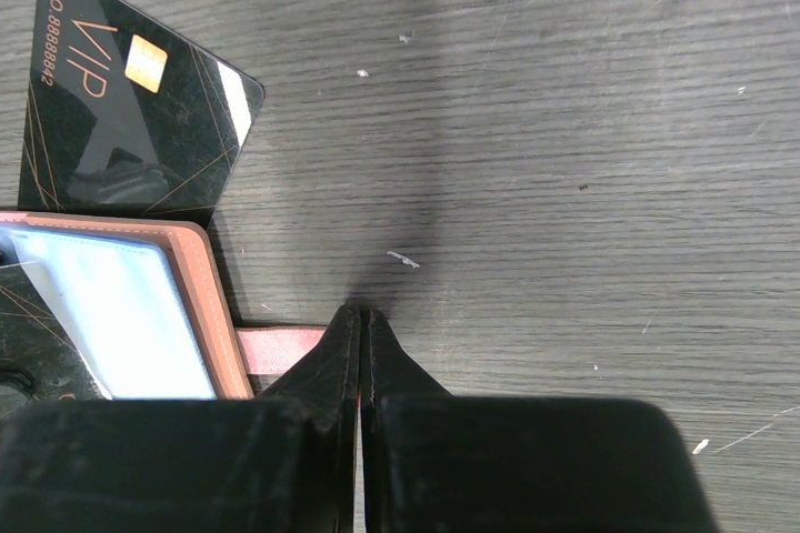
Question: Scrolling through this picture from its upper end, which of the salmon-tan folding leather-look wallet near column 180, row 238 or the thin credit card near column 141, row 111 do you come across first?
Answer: the thin credit card

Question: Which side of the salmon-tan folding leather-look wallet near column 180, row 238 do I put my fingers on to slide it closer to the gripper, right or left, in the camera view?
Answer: left

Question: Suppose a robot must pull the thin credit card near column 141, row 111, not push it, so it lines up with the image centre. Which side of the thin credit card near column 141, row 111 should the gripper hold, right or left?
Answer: right

